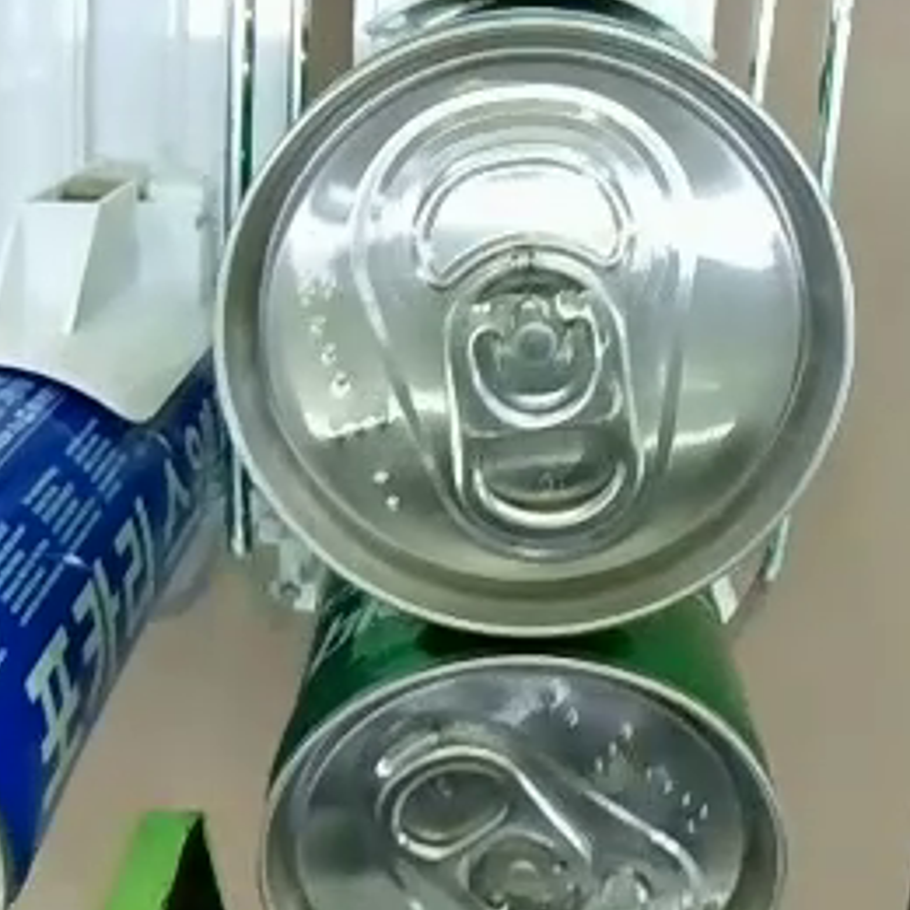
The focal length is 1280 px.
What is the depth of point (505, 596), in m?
0.108
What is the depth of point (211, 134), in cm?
22.1
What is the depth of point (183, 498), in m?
0.192
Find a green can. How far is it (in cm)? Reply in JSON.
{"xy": [519, 845], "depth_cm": 11.7}
